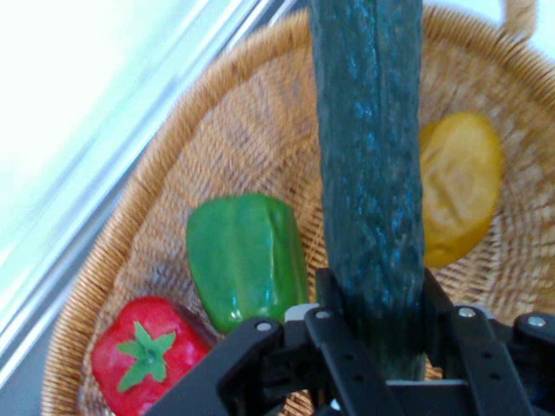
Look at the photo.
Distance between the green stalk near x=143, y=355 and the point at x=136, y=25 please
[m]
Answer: About 0.310 metres.
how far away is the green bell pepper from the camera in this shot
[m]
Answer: I'd estimate 0.300 metres.
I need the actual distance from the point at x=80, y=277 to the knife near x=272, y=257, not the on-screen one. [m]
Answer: This image doesn't seem to have a knife in it.
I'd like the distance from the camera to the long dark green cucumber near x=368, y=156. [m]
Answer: Its depth is about 0.146 metres.
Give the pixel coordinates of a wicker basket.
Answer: x=131, y=225
